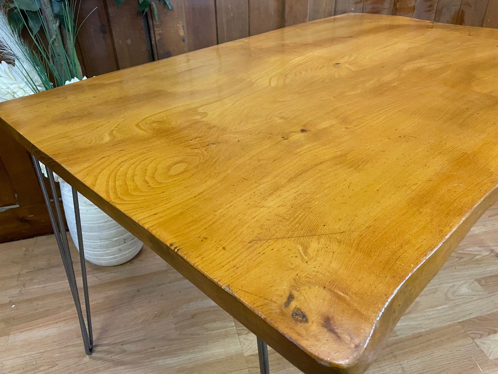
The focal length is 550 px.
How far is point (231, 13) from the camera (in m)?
2.227
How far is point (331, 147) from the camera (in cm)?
125.1
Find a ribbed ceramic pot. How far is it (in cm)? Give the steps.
Pixel: (98, 232)
Edges: (60, 181), (126, 261)
Size in the image = √((126 − 60)² + (261 − 181)²) = 104 px
Actual size ≈ 40.4 cm
Depth = focal length × actual size ÷ size in the image = 550 × 40.4 ÷ 104 = 213.7 cm
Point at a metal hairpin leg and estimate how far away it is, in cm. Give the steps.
Pixel: (67, 254)
Edges: (33, 156), (91, 352)
Size in the image = √((91 − 33)² + (352 − 156)²) = 204 px
Actual size ≈ 62.9 cm
Depth = focal length × actual size ÷ size in the image = 550 × 62.9 ÷ 204 = 169.6 cm
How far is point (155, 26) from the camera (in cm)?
212.0
